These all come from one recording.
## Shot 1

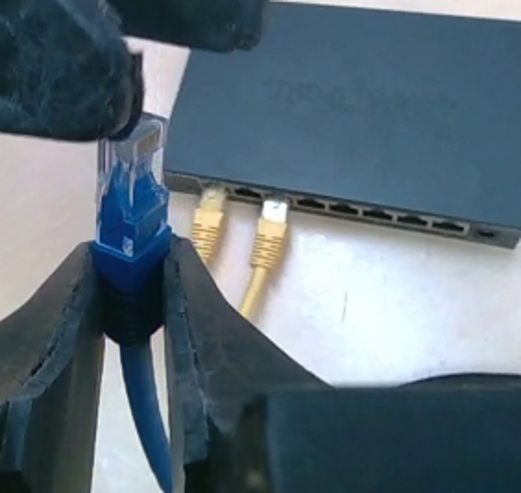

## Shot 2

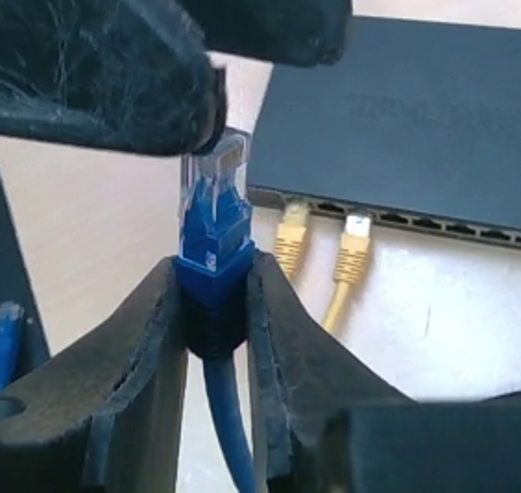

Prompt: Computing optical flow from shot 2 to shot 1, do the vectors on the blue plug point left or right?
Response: left

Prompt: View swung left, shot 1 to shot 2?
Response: yes

